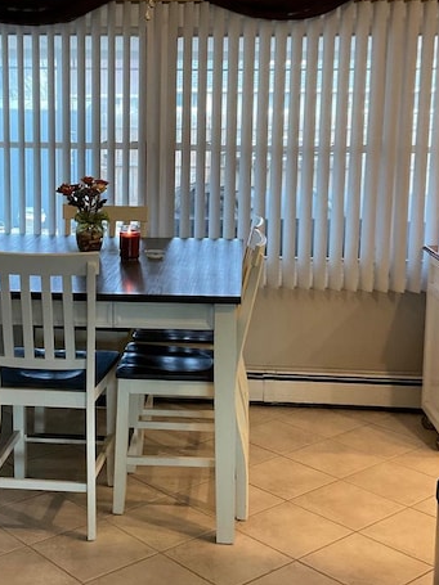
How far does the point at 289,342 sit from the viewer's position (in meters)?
4.69

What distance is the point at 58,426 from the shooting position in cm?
430

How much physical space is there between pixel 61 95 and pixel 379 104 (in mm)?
1584

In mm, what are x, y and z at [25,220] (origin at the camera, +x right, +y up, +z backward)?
(-1005, 372, -4502)

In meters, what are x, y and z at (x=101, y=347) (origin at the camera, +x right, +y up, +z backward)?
(-0.56, -0.26, -4.14)

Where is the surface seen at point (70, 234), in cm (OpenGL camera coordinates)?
(-74, 29, -432)

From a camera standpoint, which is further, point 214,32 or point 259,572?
point 214,32

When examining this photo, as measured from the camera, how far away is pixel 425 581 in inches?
120

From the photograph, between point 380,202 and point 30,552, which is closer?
point 30,552

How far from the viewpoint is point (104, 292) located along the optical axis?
3051 millimetres

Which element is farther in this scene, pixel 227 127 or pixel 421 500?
pixel 227 127

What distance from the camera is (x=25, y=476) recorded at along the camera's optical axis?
3.61 meters

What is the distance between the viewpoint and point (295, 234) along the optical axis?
4532 mm

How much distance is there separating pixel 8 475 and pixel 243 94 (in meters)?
2.13

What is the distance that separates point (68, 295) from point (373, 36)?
2244 mm

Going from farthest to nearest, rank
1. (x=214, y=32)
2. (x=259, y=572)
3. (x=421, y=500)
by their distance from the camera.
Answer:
(x=214, y=32), (x=421, y=500), (x=259, y=572)

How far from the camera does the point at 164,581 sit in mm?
2949

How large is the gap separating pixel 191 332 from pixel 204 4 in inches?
63.5

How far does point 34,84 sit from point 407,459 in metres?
2.54

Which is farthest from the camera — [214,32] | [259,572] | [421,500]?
[214,32]

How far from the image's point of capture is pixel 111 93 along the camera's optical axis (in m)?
4.37

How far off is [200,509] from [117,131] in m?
1.96

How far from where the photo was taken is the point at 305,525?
3.39 meters
